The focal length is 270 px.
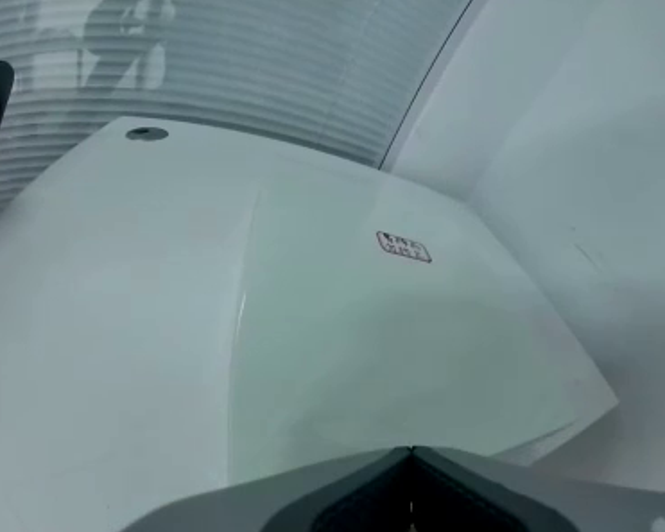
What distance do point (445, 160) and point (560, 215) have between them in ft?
1.02

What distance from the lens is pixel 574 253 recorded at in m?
0.42

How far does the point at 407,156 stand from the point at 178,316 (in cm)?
58.9

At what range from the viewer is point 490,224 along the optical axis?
2.063 ft

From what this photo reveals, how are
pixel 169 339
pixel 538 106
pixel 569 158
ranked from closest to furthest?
pixel 169 339 < pixel 569 158 < pixel 538 106

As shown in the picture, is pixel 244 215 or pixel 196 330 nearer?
pixel 196 330

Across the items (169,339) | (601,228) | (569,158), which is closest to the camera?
(169,339)

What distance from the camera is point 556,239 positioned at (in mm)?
460

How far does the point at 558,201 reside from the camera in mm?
463

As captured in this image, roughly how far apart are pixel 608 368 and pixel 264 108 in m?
0.84

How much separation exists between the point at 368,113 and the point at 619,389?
766mm

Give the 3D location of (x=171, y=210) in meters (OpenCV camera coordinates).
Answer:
(-0.179, -0.064, 0.302)

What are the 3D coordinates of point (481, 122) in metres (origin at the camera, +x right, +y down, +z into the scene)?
(0.336, -0.369, 0.574)

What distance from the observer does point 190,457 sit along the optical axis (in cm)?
13.3

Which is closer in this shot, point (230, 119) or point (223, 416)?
point (223, 416)

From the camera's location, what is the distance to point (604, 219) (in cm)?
36.4

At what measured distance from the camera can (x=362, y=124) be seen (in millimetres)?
577

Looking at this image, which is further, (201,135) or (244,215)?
(201,135)

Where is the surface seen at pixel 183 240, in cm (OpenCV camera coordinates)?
(-14.7, -2.8, 27.1)

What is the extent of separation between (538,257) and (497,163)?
0.939 ft

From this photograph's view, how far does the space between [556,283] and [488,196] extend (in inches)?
12.00

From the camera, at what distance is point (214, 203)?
334mm

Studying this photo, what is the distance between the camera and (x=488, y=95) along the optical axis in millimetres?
530
